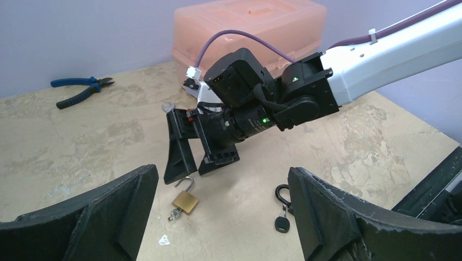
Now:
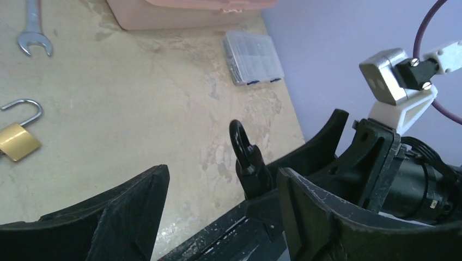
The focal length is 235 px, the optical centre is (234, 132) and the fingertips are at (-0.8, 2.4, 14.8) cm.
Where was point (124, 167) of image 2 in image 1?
[255, 204]
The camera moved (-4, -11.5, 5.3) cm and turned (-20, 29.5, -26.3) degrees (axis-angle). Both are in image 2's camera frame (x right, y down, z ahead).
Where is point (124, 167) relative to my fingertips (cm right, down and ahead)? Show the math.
In image 1: (255, 204)
Lens distortion: small
Without the rotation = (255, 204) rotated by (20, -29.5, 26.3) degrees = (114, 96)
Parallax in y = 96 - 167 = -71 px
Pixels from centre = 96 - 132 = -36 px
Depth = (focal length * move down - pixels from centre * move ahead) / parallax = (235 * (-11.5) - (-36) * 5.3) / (-71) = (-2702.5 - (-190.8)) / (-71) = -2511.7 / (-71) = 35.4 cm
Right of the camera: about -16.7 cm
Down from the camera: about 5.4 cm
Offset = (right, down, depth) - fingertips = (-16.7, 5.4, 35.4) - (-0.8, 2.4, 14.8) = (-15.9, 3.0, 20.6) cm
Would closing now pinch that exact spot? no
